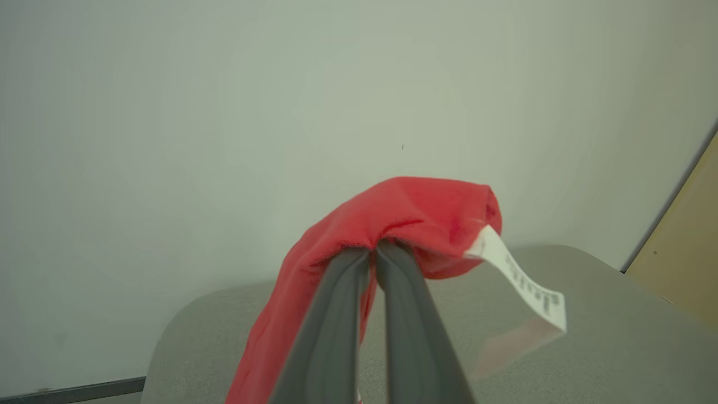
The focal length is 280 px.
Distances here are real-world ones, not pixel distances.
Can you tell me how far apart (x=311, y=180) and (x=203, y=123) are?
0.164m

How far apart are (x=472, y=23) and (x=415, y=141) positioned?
0.173 meters

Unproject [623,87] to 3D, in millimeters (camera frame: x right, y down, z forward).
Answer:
(481, -203, 491)

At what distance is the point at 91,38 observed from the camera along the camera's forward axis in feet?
0.929

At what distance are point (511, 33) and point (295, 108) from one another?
0.324 m

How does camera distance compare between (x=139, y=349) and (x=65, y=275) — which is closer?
(x=65, y=275)

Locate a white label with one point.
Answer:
(519, 274)

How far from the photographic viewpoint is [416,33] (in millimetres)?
365

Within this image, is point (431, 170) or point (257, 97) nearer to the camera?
point (257, 97)

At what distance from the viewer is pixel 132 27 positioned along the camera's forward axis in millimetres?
288

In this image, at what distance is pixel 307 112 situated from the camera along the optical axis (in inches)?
14.95

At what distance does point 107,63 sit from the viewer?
0.298m

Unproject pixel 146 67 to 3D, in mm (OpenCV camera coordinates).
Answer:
(-244, -150, 310)

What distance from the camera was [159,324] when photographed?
0.508 metres

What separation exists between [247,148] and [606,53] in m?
0.594

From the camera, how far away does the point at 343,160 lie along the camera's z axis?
1.407 ft

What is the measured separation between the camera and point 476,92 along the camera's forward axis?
16.56 inches

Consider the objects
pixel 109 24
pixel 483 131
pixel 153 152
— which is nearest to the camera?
pixel 109 24

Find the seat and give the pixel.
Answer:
(617,337)
